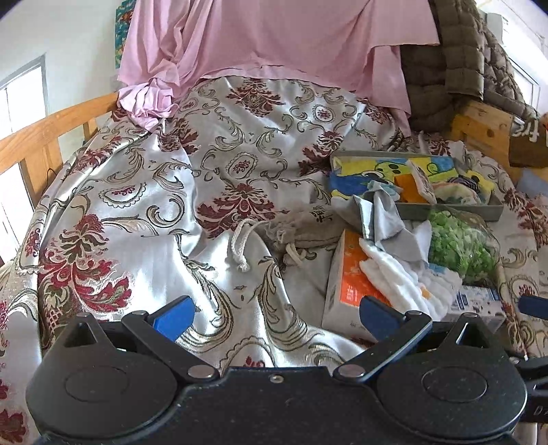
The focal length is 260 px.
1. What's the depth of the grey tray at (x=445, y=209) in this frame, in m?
Roughly 0.348 meters.
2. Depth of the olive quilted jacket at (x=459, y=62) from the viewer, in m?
The camera is 0.501 meters from the olive quilted jacket at (x=459, y=62).
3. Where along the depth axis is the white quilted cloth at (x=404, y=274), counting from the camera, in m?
The white quilted cloth at (x=404, y=274) sits about 0.231 meters away.
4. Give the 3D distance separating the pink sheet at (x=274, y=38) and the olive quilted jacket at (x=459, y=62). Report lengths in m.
roughly 0.687 meters
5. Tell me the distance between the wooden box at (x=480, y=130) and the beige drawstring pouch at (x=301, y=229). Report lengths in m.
Somewhere around 0.706 meters.
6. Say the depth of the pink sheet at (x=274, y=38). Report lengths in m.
That's 0.786 meters.
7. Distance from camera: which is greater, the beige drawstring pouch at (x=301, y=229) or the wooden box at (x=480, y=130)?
The wooden box is the farther one.
